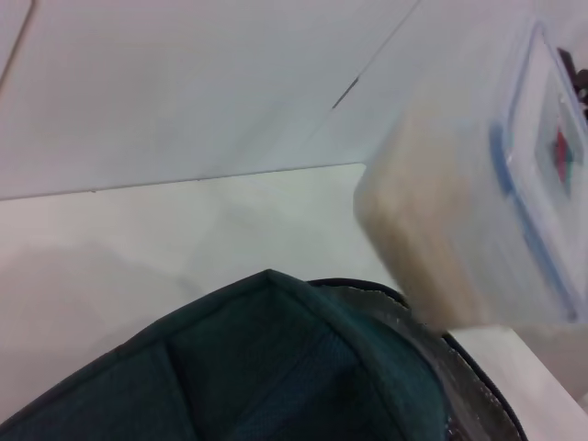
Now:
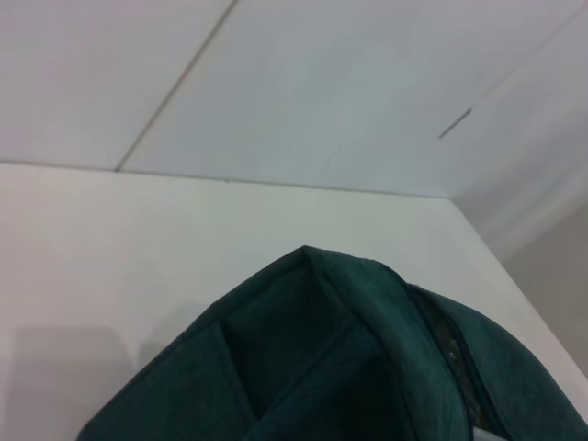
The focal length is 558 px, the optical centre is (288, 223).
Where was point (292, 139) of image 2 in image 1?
[157, 138]
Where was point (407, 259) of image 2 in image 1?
[312, 238]
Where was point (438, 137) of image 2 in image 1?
[328, 109]
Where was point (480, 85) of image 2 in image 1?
[358, 54]
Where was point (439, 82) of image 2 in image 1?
[310, 58]
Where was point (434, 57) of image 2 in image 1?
[296, 35]
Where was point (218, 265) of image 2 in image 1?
[82, 290]
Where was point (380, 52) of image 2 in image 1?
[230, 39]
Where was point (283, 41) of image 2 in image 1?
[105, 45]
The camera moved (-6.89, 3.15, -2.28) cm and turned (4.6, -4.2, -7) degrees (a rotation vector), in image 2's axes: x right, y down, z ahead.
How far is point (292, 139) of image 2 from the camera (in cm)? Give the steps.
In image 1: (157, 138)
Lens distortion: small
Corrected for the turn = (157, 138) rotated by (-4.6, 4.2, 7) degrees = (209, 172)
Parallax in x = 209 - 292 = -83 px
Pixels from centre = 209 - 288 = -79 px
Depth = (focal length · move right - pixels from centre · move ahead) / parallax = (558 · (-6.89) - (-79) · (-2.28)) / (-83) = (-3844.62 - 180.12) / (-83) = -4024.74 / (-83) = 48.5 cm
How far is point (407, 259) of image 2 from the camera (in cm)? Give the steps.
In image 1: (312, 238)
Lens distortion: small
Corrected for the turn = (312, 238) rotated by (-4.6, 4.2, 7) degrees = (349, 289)
Parallax in x = 349 - 407 = -58 px
Pixels from centre = 349 - 288 = 61 px
Depth = (focal length · move right - pixels from centre · move ahead) / parallax = (558 · (-6.89) - 61 · (-2.28)) / (-58) = (-3844.62 - (-139.08)) / (-58) = -3705.54 / (-58) = 63.9 cm
